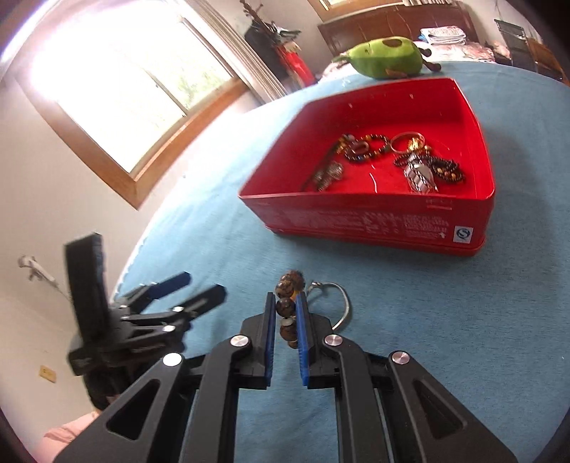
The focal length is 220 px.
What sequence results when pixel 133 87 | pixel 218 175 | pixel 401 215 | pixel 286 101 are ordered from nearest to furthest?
pixel 401 215
pixel 218 175
pixel 286 101
pixel 133 87

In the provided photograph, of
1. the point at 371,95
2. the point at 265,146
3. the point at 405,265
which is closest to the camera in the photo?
the point at 405,265

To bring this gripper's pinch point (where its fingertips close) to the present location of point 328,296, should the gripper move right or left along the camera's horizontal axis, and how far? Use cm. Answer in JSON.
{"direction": "right", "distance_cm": 3.8}

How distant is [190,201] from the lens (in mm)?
545

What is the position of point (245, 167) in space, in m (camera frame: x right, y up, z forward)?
(-0.087, 0.165, 0.457)

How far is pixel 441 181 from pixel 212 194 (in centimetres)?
44.5

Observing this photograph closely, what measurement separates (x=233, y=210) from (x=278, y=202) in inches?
7.23

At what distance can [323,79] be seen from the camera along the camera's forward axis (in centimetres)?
166.5

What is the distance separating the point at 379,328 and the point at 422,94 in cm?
30.4

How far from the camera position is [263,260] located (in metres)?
0.262

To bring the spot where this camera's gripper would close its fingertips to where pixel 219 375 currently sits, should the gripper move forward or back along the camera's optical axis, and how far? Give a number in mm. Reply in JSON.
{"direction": "back", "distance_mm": 73}

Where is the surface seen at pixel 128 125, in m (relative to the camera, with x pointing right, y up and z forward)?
(-1.112, 0.831, 1.087)

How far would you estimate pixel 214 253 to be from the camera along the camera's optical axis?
1.086 feet

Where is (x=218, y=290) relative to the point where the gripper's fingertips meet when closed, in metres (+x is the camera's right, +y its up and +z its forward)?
(-0.059, -0.005, 0.052)

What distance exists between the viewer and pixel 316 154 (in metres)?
0.331

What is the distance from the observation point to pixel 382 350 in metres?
0.140

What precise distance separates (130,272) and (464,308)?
2.486ft

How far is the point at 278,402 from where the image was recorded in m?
0.156

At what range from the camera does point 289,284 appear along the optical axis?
0.437ft

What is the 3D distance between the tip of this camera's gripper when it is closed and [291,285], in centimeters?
1.1

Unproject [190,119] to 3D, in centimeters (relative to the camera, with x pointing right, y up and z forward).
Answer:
(-73.3, 95.3, 139.0)

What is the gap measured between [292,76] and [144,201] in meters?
1.925

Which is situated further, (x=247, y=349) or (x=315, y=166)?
(x=315, y=166)

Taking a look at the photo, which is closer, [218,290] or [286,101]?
[218,290]

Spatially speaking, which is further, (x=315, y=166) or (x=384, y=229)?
(x=315, y=166)

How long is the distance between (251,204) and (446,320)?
8.63 inches

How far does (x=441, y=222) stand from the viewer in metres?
0.124
